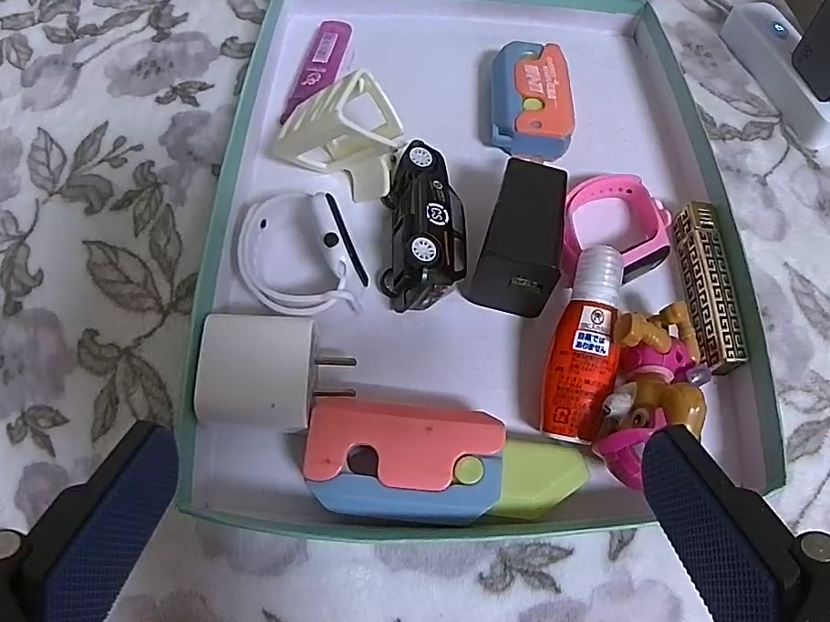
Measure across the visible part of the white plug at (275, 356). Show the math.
Actual size ≈ 4.0 cm
Endpoints: (269, 427), (279, 316)
Size in the image = √((279 − 269)² + (427 − 316)²) = 111 px
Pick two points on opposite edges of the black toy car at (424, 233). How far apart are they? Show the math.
Actual size ≈ 6.8 cm
Endpoints: (419, 310), (430, 146)
Size in the image = √((430 − 419)² + (310 − 146)²) = 164 px
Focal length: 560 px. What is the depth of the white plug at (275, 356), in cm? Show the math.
Distance = focal length × actual size / size in the image = 560 × 4.0 / 111 = 20.2 cm
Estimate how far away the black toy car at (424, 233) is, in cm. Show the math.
Distance = focal length × actual size / size in the image = 560 × 6.8 / 164 = 23.2 cm
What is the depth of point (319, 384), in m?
0.217
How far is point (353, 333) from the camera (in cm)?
22.7
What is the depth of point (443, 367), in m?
0.221
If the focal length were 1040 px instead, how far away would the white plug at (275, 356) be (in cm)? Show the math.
Distance = focal length × actual size / size in the image = 1040 × 4.0 / 111 = 37.5 cm
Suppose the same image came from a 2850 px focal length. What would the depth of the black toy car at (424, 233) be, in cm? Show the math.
Distance = focal length × actual size / size in the image = 2850 × 6.8 / 164 = 118.2 cm
